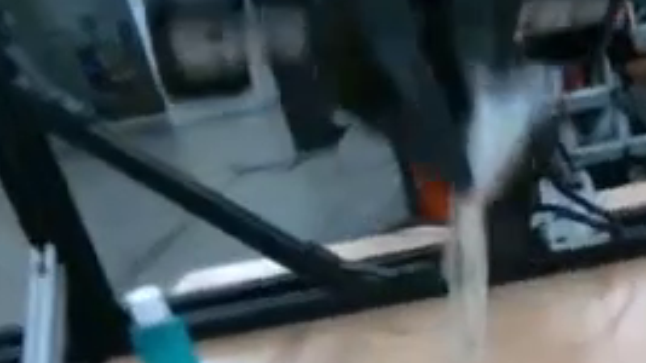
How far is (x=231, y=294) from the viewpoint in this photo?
725mm

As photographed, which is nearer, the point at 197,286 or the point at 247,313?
the point at 247,313

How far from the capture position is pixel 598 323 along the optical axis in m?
0.515

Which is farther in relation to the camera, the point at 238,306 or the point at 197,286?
the point at 197,286

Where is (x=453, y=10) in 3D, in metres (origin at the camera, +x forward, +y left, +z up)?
(0.279, -0.046, 0.060)

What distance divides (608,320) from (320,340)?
0.751 feet

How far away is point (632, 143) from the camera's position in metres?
2.102

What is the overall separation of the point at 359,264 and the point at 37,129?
26.6 cm

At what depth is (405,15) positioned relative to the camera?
0.891 feet

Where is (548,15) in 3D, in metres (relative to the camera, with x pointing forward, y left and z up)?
(0.307, -0.089, 0.066)

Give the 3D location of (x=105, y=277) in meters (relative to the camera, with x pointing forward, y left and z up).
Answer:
(0.706, 0.178, -0.083)

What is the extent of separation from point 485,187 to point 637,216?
436 mm

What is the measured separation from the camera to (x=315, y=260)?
0.655m

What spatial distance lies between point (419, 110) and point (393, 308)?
0.396 m

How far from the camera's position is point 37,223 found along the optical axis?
2.241ft

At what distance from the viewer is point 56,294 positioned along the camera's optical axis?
2.221ft

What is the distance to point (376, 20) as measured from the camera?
0.271 metres

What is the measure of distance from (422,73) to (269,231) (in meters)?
0.408

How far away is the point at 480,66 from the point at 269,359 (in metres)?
0.402

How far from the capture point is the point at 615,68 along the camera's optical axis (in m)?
2.115
